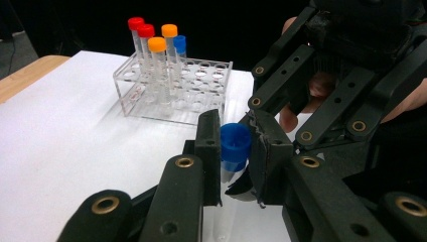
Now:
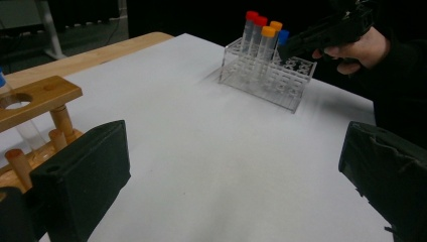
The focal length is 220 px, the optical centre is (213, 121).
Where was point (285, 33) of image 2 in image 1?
[181, 40]
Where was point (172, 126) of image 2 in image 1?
[58, 214]
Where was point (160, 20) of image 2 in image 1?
[70, 27]
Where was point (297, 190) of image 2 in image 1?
out of view
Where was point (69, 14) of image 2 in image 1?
out of view
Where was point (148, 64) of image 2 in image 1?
[26, 115]
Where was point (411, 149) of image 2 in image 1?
on the gripper
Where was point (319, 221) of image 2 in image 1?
out of view
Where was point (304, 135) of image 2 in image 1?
hidden
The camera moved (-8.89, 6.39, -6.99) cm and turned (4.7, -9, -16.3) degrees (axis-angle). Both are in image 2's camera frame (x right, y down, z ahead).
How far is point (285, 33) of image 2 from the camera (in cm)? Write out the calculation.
In image 1: (181, 40)
Lens distortion: small
Corrected for the turn = (181, 40) rotated by (-4.7, 9, 16.3) degrees = (236, 59)
Shift in x = 236 − 285 = -49 px
Pixels from centre = 236 − 213 = 23 px
Depth = (focal length × move right − pixels from centre × move ahead) / shift = (220 × (-8.89) − 23 × (-6.99)) / (-49) = (-1955.8 − (-160.77)) / (-49) = -1795.03 / (-49) = 36.6 cm
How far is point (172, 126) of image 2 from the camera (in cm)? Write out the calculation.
In image 1: (58, 214)
Lens distortion: small
Corrected for the turn = (58, 214) rotated by (-4.7, 9, 16.3) degrees = (81, 185)
Shift in x = 81 − 172 = -91 px
Pixels from centre = 81 − 213 = -132 px
Depth = (focal length × move right − pixels from centre × move ahead) / shift = (220 × (-8.89) − (-132) × (-6.99)) / (-91) = (-1955.8 − 922.68) / (-91) = -2878.48 / (-91) = 31.6 cm
